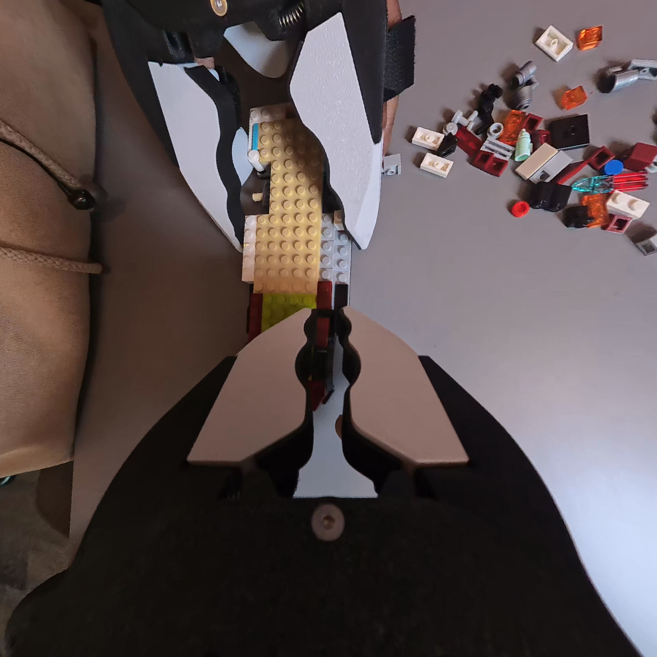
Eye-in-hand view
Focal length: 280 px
[request] Where along the depth axis is the lime plate at (284,306), counting from the camera?
(A) 4cm (B) 16cm (C) 8cm
[reply] B
[request] distance camera point (591,418)
(A) 9cm (B) 14cm
[reply] B
[request] Please report the distance between the lens and point (570,13).
(A) 7cm (B) 30cm (C) 4cm (D) 15cm
[reply] D
[request] quick q: point (173,590) farther from cam than the model at (284,248)?
(A) Yes (B) No
[reply] B
[request] How far back from the lens is the beige cushion at (35,284)?
(A) 29cm (B) 5cm (C) 9cm (D) 17cm
[reply] D
[request] Distance of point (525,290) from the lens?
(A) 15cm (B) 33cm
[reply] A
[request] Between point (270,164) and point (51,492), which is at greater depth?
(A) point (51,492) (B) point (270,164)
[reply] A
